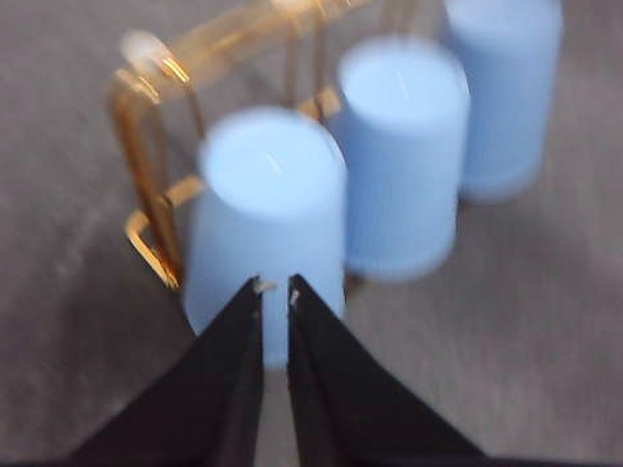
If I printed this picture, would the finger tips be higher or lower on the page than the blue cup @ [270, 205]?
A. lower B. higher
A.
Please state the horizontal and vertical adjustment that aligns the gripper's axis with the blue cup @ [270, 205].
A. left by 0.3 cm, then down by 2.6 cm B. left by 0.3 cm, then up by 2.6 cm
A.
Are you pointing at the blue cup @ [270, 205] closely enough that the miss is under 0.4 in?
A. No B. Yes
A.
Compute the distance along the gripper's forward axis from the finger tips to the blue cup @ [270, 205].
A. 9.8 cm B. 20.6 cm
A.
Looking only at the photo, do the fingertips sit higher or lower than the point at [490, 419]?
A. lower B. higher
B.
